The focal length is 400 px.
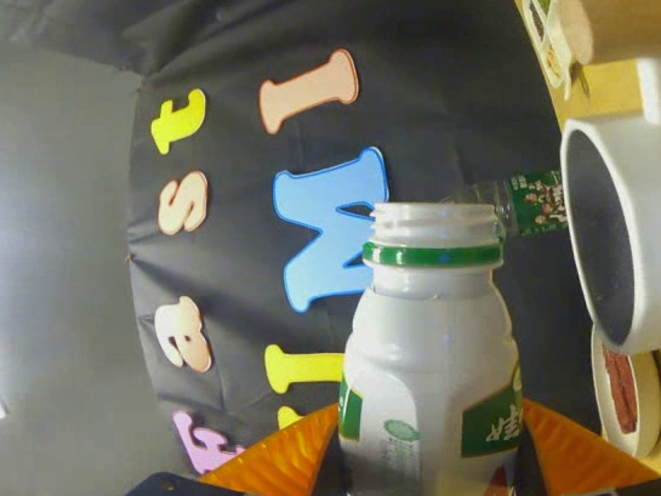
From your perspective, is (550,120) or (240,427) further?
(240,427)

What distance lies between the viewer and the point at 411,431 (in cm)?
9.0

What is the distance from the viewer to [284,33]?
0.932 meters

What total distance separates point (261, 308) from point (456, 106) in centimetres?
70.1

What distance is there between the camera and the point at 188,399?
112.2cm

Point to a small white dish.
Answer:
(628, 393)

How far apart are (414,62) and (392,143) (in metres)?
0.227

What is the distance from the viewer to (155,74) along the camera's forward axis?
120.2 centimetres

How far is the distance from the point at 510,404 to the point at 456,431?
0.018 meters

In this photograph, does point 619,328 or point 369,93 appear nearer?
point 619,328

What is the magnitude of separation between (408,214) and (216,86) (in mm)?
1207

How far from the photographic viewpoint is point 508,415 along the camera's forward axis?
9.2cm

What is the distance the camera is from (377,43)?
2.734 feet

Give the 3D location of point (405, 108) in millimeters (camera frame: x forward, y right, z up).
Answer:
(798, 149, 345)

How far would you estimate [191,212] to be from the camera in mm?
1121

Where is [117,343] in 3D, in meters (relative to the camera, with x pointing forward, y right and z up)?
(1.426, -0.906, -0.434)

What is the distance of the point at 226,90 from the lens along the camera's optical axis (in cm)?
107.0

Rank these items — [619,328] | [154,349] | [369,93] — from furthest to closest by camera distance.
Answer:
[154,349] > [369,93] > [619,328]
